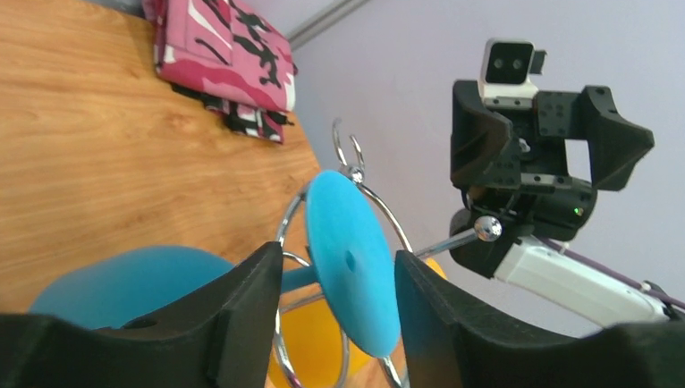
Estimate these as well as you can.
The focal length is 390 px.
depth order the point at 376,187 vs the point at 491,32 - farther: the point at 376,187
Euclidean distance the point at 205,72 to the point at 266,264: 468mm
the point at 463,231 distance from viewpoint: 422mm
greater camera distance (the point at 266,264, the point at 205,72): the point at 205,72
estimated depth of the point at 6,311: 258mm
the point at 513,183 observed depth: 336mm
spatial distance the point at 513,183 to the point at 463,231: 101mm
